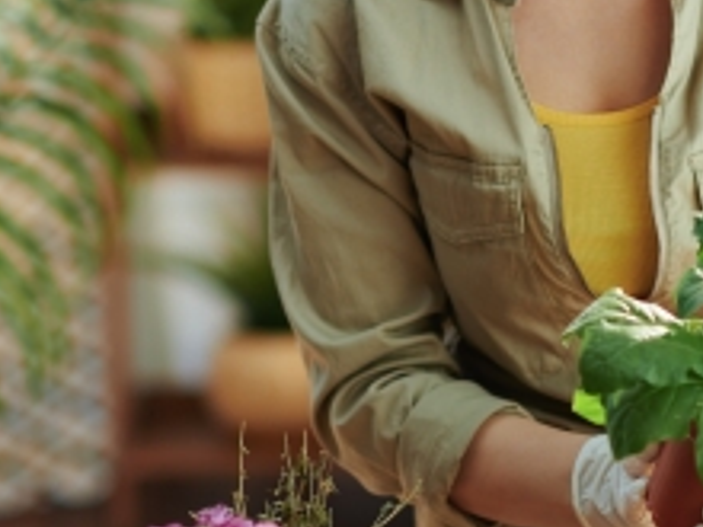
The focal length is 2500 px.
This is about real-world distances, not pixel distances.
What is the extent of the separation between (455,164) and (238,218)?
9.70 feet

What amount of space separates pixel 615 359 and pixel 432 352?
0.51 m

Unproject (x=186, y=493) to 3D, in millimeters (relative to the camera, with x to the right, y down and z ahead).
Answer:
(-306, 429, 4740)

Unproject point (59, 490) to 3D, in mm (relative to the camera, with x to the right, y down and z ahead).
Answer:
(-542, 421, 4738)

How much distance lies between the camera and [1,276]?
2822mm

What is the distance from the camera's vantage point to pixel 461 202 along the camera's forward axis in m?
1.69

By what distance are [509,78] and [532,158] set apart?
58 mm

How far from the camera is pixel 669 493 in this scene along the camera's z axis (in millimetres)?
1359

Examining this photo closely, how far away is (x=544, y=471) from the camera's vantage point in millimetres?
1568

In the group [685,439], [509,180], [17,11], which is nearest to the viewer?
[685,439]

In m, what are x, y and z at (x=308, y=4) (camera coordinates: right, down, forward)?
(-0.03, -0.18, 1.71)

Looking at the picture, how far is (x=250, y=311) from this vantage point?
438 centimetres

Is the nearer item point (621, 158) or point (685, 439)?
point (685, 439)

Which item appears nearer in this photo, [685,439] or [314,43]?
[685,439]

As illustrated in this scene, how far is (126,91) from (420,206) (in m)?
2.76

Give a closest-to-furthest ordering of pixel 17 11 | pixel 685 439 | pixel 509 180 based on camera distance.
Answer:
pixel 685 439 → pixel 509 180 → pixel 17 11

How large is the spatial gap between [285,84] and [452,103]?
122 millimetres

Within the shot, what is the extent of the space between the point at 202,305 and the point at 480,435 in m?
3.11

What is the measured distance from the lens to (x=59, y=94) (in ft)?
13.5

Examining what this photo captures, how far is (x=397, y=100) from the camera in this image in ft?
5.51

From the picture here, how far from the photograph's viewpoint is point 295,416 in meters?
4.17

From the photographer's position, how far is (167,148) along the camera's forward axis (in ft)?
14.7

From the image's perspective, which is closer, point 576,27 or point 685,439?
point 685,439
